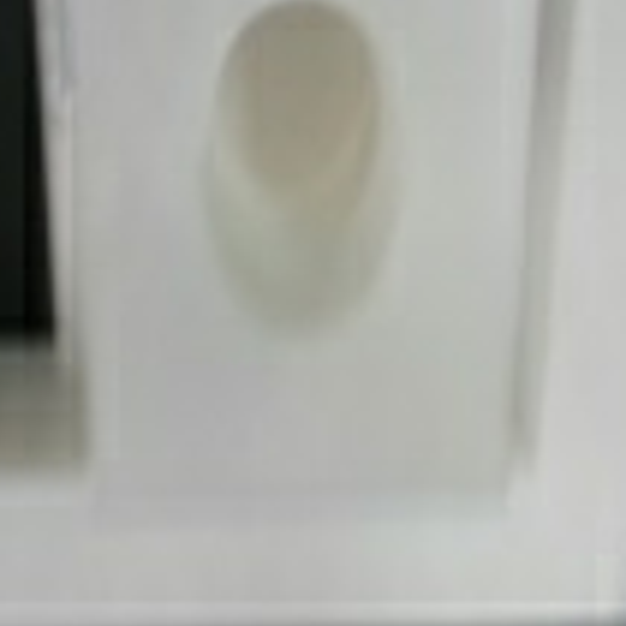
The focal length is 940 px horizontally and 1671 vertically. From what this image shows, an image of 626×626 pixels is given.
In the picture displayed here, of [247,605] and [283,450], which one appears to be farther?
[247,605]

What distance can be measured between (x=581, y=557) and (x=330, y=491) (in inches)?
2.57

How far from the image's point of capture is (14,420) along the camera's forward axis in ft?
0.558

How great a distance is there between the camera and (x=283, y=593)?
6.63 inches

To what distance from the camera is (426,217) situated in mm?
118

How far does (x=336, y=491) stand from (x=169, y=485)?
0.022 m

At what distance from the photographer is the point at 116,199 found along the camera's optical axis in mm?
113

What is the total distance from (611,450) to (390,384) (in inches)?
2.46

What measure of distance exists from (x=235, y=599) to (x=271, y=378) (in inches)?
2.12

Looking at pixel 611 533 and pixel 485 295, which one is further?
pixel 611 533

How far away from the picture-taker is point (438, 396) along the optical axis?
124mm

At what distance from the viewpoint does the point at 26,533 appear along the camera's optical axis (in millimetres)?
163

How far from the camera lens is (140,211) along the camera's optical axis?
0.114m

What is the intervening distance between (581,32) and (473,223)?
0.044 m

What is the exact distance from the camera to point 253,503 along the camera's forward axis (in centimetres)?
12.4

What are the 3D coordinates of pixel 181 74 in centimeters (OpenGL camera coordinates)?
(-1.6, 1.6, -11.0)

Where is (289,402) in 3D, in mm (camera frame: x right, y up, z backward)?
(-3, -7, -122)

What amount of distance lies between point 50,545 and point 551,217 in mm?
92

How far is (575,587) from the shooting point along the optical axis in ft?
0.565

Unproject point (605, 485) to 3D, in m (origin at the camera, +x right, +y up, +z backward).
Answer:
(0.051, -0.017, -0.169)

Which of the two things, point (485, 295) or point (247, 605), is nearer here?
point (485, 295)
